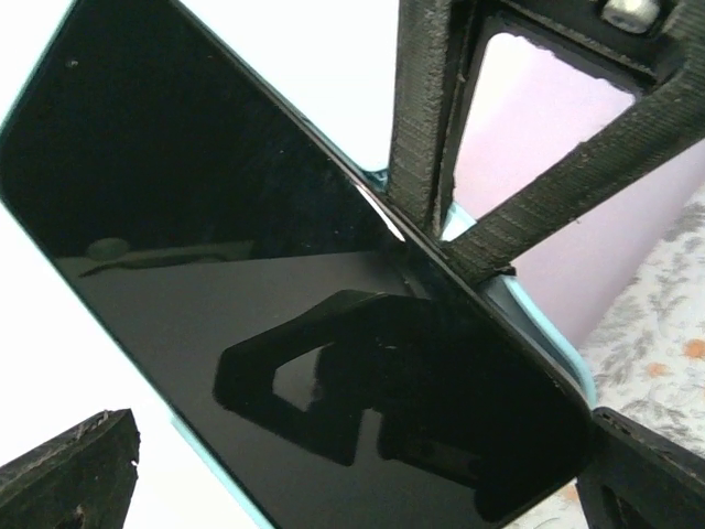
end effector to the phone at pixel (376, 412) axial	0.6 cm
